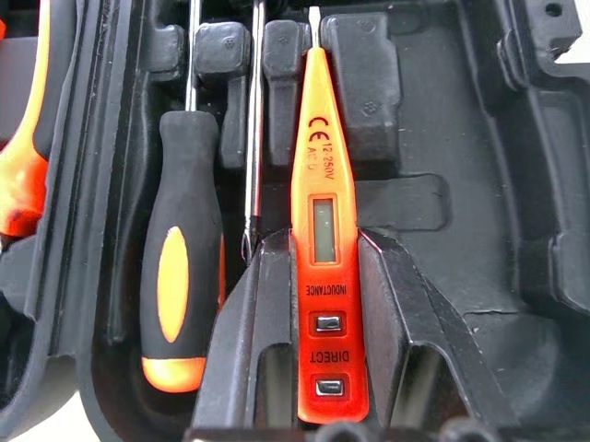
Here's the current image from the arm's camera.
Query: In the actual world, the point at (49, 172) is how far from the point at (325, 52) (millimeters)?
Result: 94 mm.
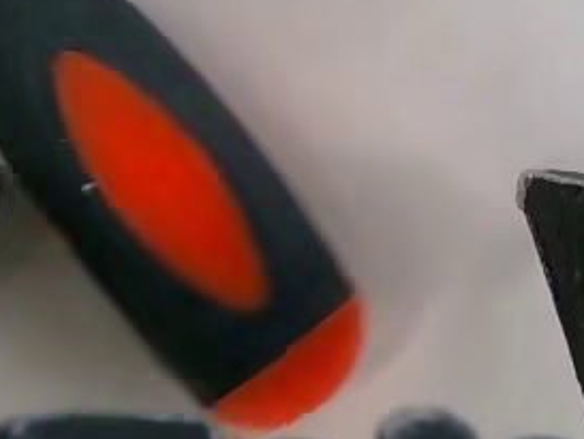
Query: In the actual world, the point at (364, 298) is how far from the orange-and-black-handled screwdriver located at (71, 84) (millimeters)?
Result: 43 mm.
